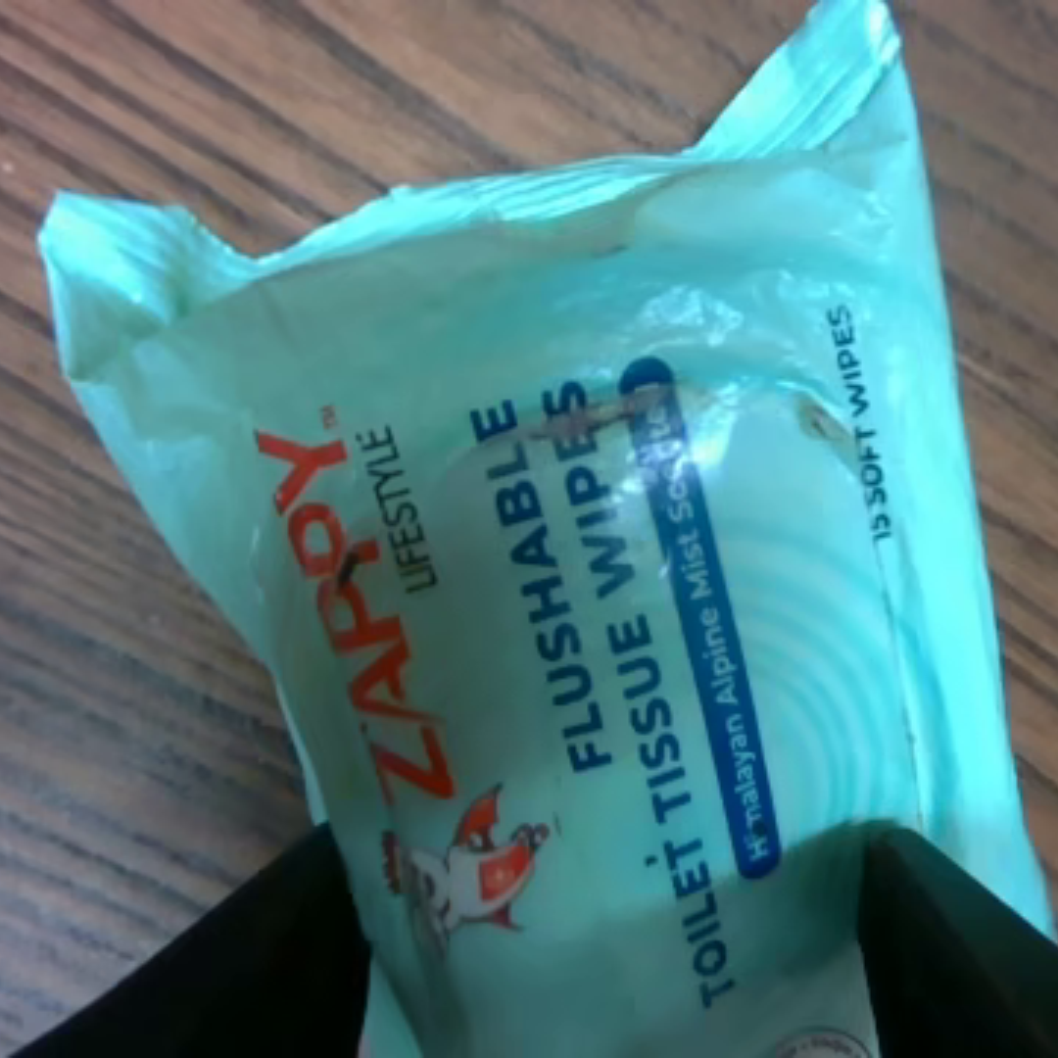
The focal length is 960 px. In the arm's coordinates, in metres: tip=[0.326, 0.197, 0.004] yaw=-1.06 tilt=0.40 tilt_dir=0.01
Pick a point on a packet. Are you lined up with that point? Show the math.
Packet: pixel (533, 439)
Going straight down, the gripper lands at: (624, 875)
Error right in the image ≈ -0.010 m
Error up in the image ≈ 0.043 m
Image right, in the arm's axes = (cos(yaw), sin(yaw)) = (cos(-1.06), sin(-1.06)) = (0.489, -0.872)
Image up, in the arm's axes = (-sin(yaw), cos(yaw)) = (0.872, 0.489)
Move = error right * image right + error up * image up = -0.010 * (0.489, -0.872) + 0.043 * (0.872, 0.489) = (0.033, 0.030) m
Target = tip + move = (0.326, 0.197) + (0.033, 0.030) = (0.359, 0.227) m
Length of the move = sqrt(0.033^2 + 0.030^2) = 0.045 m
Lined up (within 0.02 m)? 0.045 >= 0.02, so no
